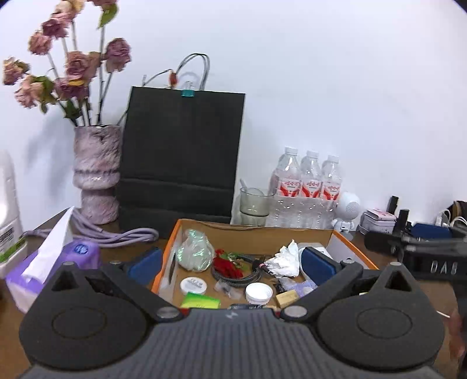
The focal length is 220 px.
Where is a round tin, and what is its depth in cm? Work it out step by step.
Pixel: (193, 284)
Edge pixels: (179, 285), (207, 285)
Apparent span = 207 − 179 = 28 px
True span ≈ 4.1 cm
Depth = focal length × true span / apparent span = 220 × 4.1 / 28 = 32.2 cm
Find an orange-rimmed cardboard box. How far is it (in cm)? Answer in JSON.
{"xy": [256, 230], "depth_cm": 42.0}
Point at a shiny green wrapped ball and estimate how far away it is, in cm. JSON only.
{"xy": [194, 252], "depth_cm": 34.2}
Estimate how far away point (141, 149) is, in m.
0.409
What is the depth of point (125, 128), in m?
0.394
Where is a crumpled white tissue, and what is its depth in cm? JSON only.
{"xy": [284, 259], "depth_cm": 37.4}
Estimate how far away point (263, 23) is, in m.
0.446
